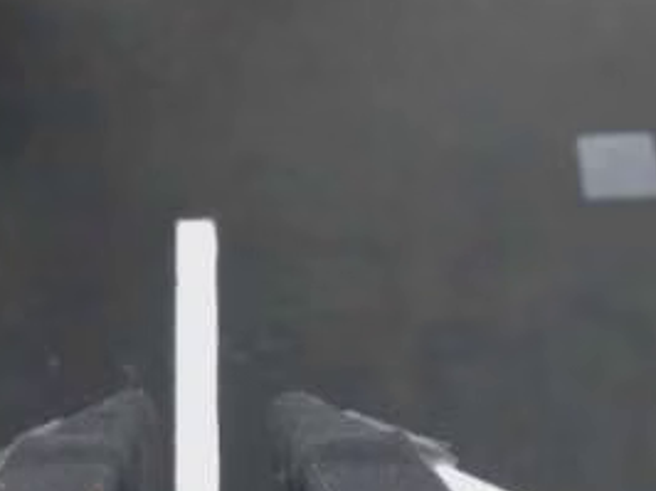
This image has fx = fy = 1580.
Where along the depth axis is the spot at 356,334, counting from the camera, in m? Estimated at 0.370 m.
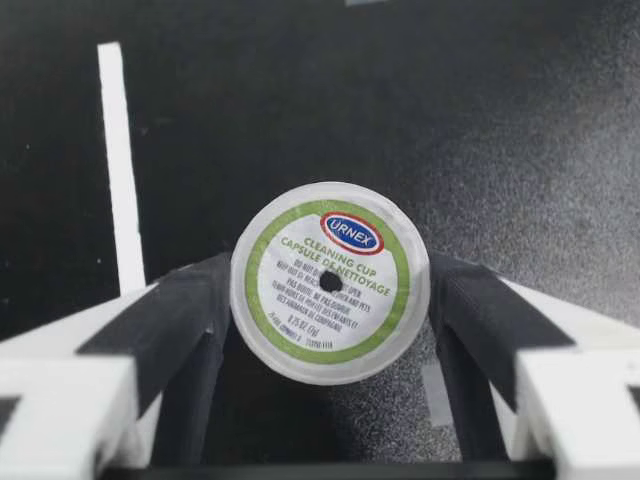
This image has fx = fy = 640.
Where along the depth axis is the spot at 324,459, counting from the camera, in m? Estimated at 0.219 m.
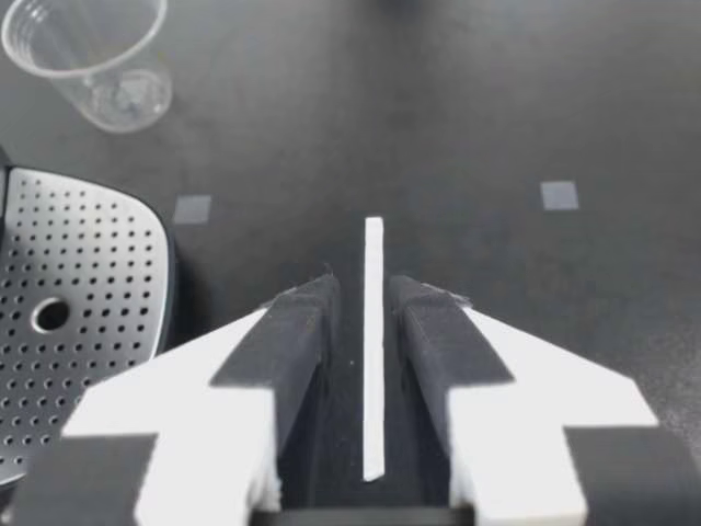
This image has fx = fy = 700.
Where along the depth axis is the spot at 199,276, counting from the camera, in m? Estimated at 0.383 m.
